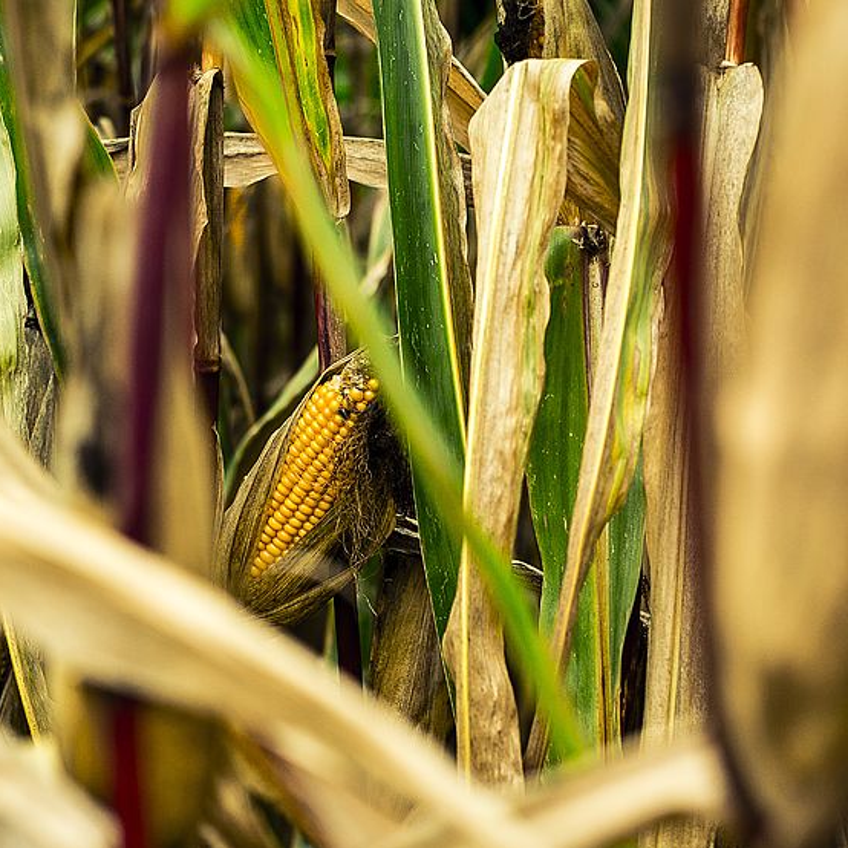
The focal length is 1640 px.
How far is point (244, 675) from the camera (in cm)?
65.1
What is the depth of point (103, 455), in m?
0.680
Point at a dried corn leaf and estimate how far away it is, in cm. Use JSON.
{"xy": [672, 463], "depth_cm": 103.5}
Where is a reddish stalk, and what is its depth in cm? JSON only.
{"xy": [143, 412], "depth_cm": 66.2}
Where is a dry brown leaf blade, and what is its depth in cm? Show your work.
Location: (504, 378)
Edges: (479, 776), (528, 60)
Apparent span = sqrt((528 - 479)^2 + (776 - 60)^2) = 718 px
Real span ≈ 43.3 cm
Distance from the camera = focal length * real span / apparent span = 1640 * 43.3 / 718 = 98.9 cm
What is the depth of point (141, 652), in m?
0.654
